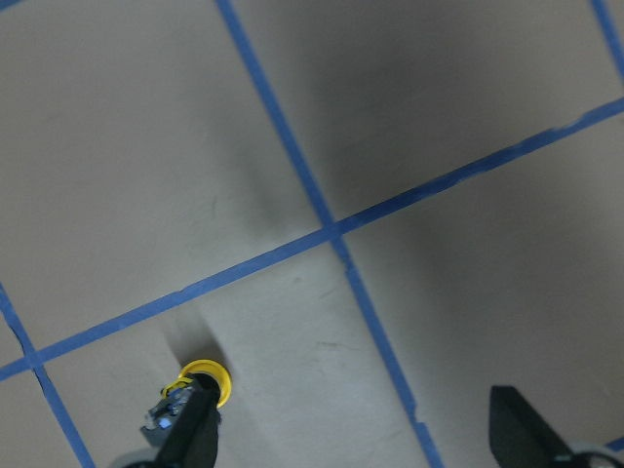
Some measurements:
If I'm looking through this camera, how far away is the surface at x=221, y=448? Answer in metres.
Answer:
Around 0.321 m.
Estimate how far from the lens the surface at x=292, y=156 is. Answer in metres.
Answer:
Around 0.301 m.
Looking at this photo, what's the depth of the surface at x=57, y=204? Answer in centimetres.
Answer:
Around 30.0 cm.
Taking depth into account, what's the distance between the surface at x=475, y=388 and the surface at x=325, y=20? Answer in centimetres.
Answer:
Around 27.2 cm.
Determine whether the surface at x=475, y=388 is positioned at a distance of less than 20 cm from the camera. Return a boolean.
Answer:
False
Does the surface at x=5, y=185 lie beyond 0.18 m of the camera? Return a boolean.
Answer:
True
